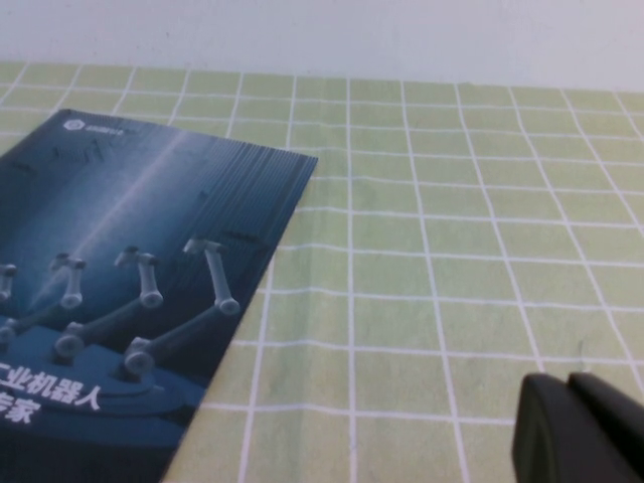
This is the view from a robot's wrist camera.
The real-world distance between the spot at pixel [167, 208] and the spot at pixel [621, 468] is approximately 350 mm.
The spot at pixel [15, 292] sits 330 mm from the camera.
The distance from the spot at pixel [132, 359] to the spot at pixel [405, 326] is 142 mm.
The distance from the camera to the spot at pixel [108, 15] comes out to 540 mm.
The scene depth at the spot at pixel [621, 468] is 81 mm.
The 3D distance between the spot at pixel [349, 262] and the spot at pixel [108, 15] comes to 345 mm.
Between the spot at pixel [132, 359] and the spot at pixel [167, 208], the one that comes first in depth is the spot at pixel [132, 359].
